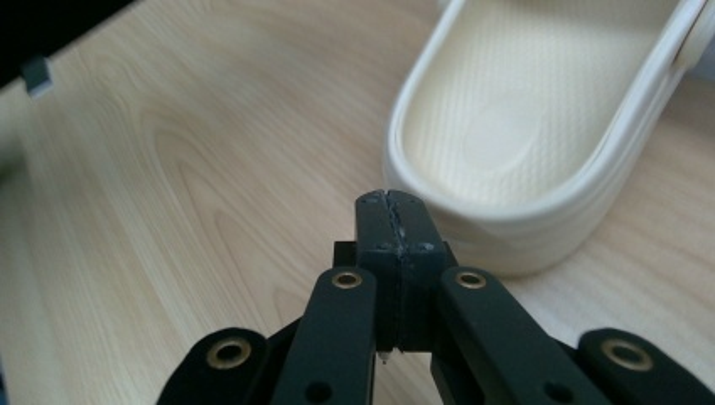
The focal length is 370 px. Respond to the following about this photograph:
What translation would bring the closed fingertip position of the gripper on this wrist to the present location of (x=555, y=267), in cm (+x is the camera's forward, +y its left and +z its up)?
(3.1, -7.0, -1.9)

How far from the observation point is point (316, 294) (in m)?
0.07

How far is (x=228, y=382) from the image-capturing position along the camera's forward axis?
5.1 centimetres

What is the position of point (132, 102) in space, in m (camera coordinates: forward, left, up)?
(0.261, 0.161, 0.072)

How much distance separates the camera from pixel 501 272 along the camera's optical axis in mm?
136

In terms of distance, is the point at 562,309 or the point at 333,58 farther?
the point at 333,58

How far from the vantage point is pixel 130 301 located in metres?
0.18

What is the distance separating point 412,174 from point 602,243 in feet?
0.26

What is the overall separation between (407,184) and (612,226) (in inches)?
3.36

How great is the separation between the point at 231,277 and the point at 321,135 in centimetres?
8.8

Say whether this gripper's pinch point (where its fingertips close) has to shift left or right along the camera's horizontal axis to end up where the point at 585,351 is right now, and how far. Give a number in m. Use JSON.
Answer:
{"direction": "right", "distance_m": 0.027}

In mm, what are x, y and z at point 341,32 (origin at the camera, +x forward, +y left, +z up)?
(246, 10, 114)

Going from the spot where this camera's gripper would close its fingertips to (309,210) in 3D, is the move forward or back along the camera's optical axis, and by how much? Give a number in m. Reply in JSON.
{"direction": "forward", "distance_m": 0.070}

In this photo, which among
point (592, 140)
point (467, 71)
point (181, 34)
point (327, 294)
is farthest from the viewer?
point (181, 34)

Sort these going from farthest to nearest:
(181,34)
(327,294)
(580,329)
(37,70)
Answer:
(37,70), (181,34), (580,329), (327,294)

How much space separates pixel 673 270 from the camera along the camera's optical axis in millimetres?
134

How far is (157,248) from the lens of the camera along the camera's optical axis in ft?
0.63

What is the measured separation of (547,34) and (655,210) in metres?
0.10

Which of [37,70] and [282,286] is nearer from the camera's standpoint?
[282,286]

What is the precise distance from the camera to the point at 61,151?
0.25 meters

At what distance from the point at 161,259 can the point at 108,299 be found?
0.03 meters

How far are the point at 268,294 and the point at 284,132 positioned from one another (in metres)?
0.10

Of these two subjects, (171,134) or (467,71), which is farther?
(171,134)

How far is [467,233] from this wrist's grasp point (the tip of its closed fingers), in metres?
0.03

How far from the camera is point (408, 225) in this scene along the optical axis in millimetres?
90

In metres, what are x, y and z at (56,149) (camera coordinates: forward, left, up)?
(0.254, 0.209, 0.037)

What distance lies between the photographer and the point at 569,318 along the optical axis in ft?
0.44
